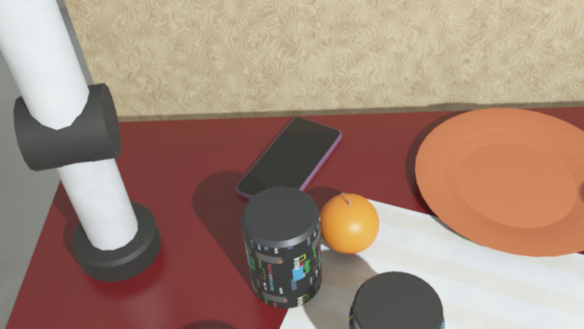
> What's the camera depth reading for the phone at (291, 158) in inches? Digits only.
30.6
> The plate at (507, 180) nearer to the lens than the can at (283, 246)?
Nope
> What is the depth value of the surface at (547, 149) in inches? Digits only.
30.2
> From where this photo was taken, how far away is the surface at (561, 209) in inches? Digits only.
27.7
> Which is the far one, the surface at (491, 192) or the surface at (3, 8)?
surface at (491, 192)
> What is the distance between the camera and the surface at (10, 130) in inches? Digits only.
90.2
> Where along the depth axis is the surface at (495, 141), counting from the camera in inches? Digits only.
30.8
